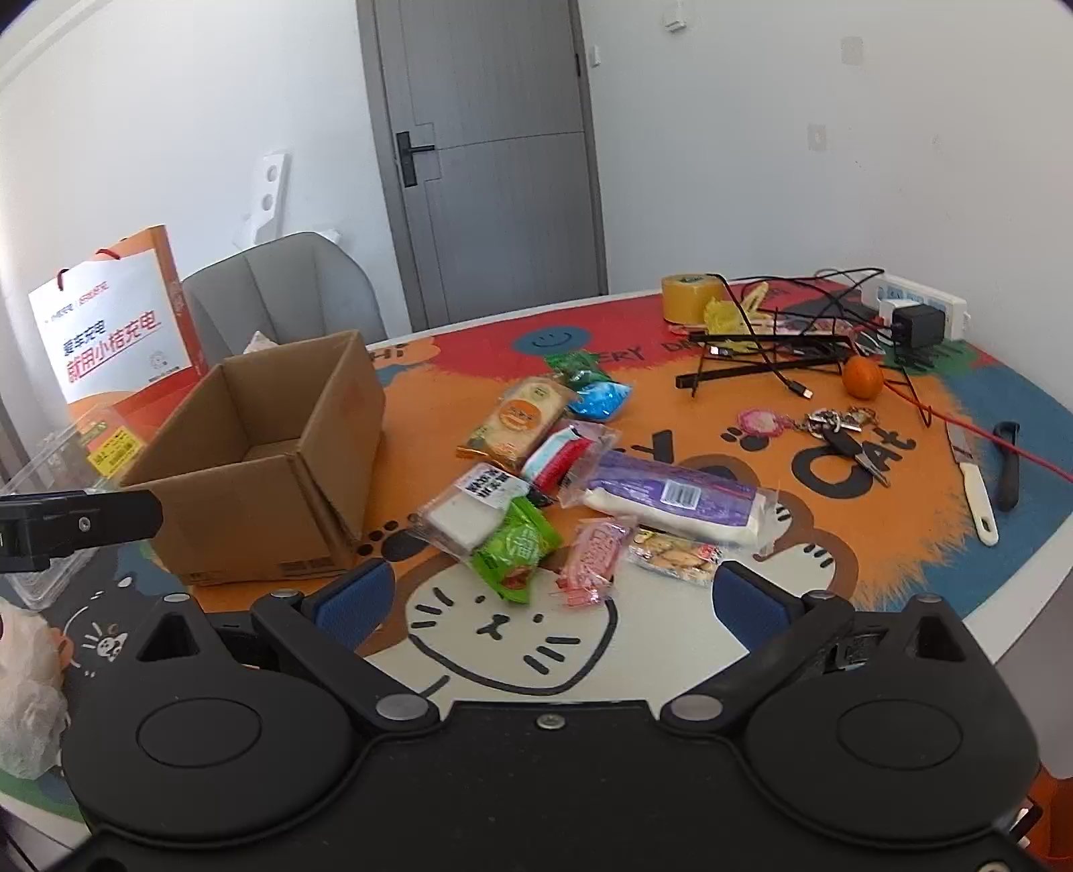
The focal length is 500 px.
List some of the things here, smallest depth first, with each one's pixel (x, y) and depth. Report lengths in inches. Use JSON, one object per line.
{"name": "cardboard box", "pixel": [262, 471], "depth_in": 9.9}
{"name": "pink snack packet", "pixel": [586, 577], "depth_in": 10.5}
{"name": "green snack packet", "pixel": [506, 561], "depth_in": 10.8}
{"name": "purple plastic package", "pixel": [703, 506], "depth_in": 11.5}
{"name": "orange bread package", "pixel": [524, 414], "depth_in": 14.6}
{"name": "orange fruit", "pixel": [862, 377], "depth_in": 16.0}
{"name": "green snack packet", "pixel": [577, 370], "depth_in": 18.2}
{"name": "white power strip", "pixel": [889, 287], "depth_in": 21.6}
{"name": "yellow tape roll", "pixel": [685, 297], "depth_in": 23.0}
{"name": "gray chair", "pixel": [300, 286], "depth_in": 39.4}

